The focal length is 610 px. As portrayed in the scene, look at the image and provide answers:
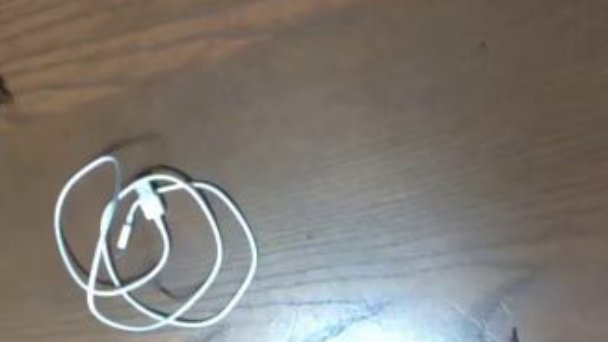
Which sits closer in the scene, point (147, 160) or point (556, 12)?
point (556, 12)

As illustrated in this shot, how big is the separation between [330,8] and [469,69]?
88 mm

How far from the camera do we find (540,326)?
38.4cm

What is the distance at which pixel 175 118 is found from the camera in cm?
40.3

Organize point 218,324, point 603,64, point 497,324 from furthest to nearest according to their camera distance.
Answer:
1. point 218,324
2. point 497,324
3. point 603,64

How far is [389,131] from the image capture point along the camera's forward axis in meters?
0.384

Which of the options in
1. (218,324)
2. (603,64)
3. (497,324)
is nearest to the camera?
(603,64)

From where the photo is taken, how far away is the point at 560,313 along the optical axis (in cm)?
38.2

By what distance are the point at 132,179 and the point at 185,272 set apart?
75 millimetres

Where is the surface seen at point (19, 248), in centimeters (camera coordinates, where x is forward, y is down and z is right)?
(43.4, 5.9, -21.9)

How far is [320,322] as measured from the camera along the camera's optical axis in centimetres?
40.4

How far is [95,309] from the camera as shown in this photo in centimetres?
42.9

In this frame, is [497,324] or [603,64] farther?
[497,324]

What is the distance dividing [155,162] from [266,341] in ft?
0.474

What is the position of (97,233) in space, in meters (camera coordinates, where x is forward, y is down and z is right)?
(0.421, 0.045, -0.150)

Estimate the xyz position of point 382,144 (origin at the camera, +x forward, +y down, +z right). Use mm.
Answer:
(386, -16, 45)

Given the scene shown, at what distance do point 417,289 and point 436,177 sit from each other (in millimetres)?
70

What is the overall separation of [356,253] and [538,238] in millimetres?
103

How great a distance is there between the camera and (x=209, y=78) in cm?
39.7

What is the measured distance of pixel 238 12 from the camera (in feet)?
1.275

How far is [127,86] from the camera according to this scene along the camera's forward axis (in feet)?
1.330

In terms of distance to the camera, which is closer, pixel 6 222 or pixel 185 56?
pixel 185 56
